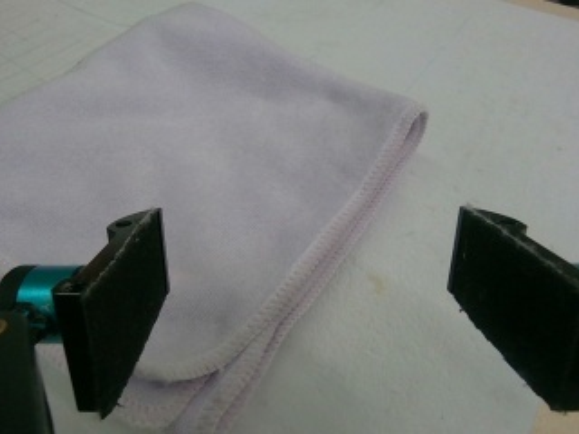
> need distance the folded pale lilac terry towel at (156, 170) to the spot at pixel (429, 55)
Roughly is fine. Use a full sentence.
The real-world distance between the folded pale lilac terry towel at (156, 170) and the spot at pixel (429, 55) is approximately 21 centimeters.
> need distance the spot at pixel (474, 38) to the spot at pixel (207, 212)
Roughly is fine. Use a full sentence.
The real-world distance between the spot at pixel (474, 38) and the spot at pixel (207, 212) is approximately 25 centimeters.
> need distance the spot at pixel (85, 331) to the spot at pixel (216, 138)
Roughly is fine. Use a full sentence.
The real-world distance between the spot at pixel (85, 331) and the spot at pixel (216, 138) is approximately 17 centimeters.
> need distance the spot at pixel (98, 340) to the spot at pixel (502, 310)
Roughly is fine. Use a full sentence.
The real-world distance between the spot at pixel (98, 340) and the spot at pixel (502, 310) is approximately 8 centimeters.
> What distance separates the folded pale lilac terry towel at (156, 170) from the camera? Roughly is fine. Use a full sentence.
Seen from the camera, the folded pale lilac terry towel at (156, 170) lies at a depth of 21 centimeters.
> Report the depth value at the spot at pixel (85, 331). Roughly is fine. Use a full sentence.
The range from the camera to the spot at pixel (85, 331) is 6 centimeters.
